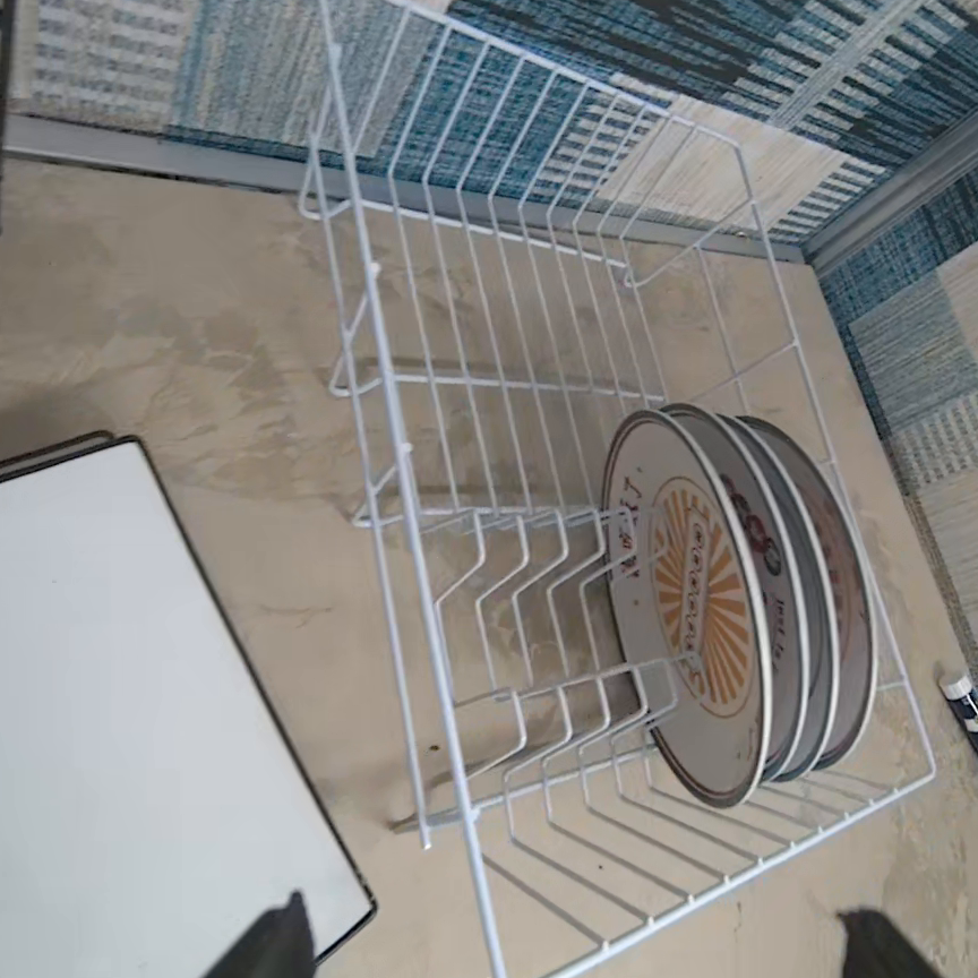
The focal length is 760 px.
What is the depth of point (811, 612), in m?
0.351
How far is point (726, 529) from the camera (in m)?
0.370
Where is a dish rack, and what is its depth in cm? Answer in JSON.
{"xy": [531, 214], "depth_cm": 60.6}
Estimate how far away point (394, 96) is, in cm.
48.1
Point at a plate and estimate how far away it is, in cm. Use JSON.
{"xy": [681, 577], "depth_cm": 42.5}
